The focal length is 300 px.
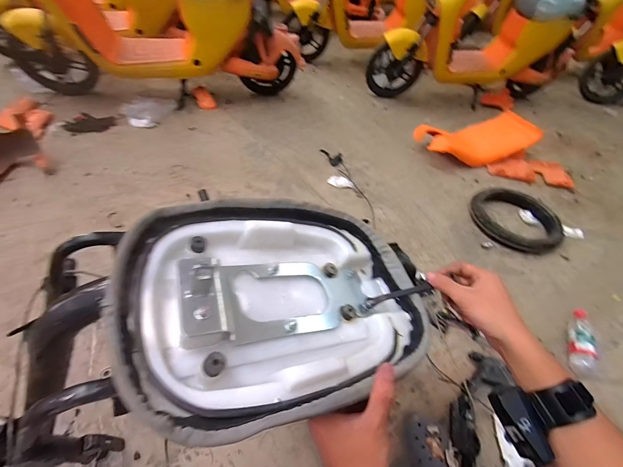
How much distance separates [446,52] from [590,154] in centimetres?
95.3

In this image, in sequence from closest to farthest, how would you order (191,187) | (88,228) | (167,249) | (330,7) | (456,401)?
(167,249) → (456,401) → (88,228) → (191,187) → (330,7)

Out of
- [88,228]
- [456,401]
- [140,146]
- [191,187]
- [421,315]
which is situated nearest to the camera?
[421,315]

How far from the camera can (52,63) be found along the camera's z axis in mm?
1595

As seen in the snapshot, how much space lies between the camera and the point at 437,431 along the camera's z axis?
0.708 metres

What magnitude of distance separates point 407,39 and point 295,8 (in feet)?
2.710

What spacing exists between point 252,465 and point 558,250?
129.2 cm

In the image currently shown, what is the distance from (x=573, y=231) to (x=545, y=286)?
33.5cm

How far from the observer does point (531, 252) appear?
1141 millimetres

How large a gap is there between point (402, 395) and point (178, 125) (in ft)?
5.264

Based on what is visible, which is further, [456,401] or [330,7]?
[330,7]

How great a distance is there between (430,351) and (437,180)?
884 mm

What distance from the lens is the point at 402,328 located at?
39.9 centimetres

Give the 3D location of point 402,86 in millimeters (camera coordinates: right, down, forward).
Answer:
(584, -945, 1916)

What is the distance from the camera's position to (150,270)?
321mm

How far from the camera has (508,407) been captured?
0.324m

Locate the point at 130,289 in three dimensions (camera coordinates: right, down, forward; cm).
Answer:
(-18.3, 5.6, 30.1)

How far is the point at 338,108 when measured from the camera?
6.183ft

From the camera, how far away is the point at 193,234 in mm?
368

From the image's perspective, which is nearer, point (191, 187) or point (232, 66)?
point (191, 187)

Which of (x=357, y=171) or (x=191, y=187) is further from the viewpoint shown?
(x=357, y=171)

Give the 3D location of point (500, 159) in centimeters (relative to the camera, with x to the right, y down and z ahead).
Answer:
(93.0, -36.5, 147.0)

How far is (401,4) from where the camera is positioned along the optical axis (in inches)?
79.11
